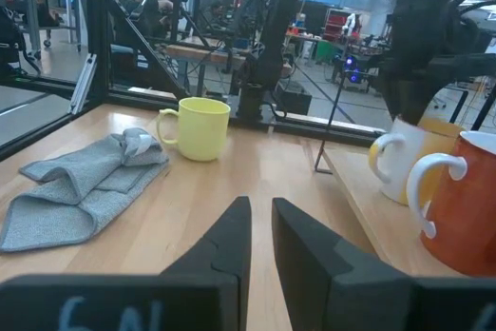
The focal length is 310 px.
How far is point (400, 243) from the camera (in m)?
0.320
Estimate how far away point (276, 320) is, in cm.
27.1
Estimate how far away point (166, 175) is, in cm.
47.0
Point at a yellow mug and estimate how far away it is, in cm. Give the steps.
Location: (200, 127)
Edges: (187, 158), (195, 97)
Apparent size = √((195 - 187)² + (158 - 97)²) = 62 px
Physical size ≈ 10.6 cm
Distance from the camera = focal length × physical size / apparent size = 310 × 10.6 / 62 = 53.0 cm
